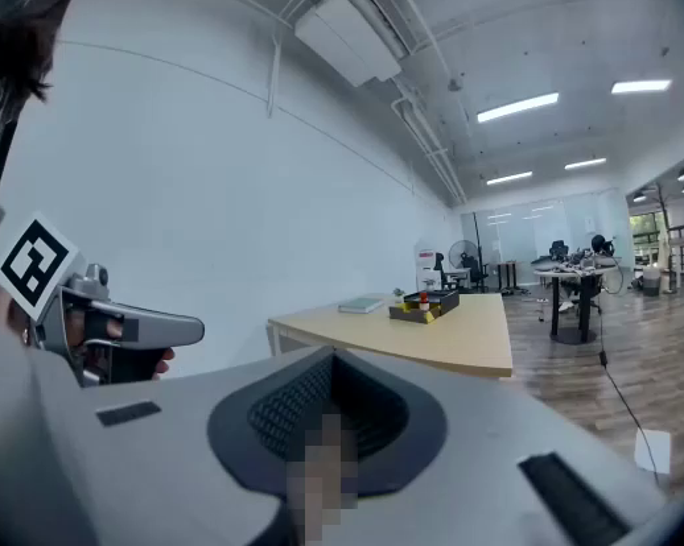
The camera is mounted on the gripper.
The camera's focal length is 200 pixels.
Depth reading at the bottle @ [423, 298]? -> Estimated at 0.90 m.
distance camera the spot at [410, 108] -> The spot at [410, 108] sits about 1.97 m away.
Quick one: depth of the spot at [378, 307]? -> 1.19 m from the camera.
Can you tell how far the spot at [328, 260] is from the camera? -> Approximately 1.47 m.
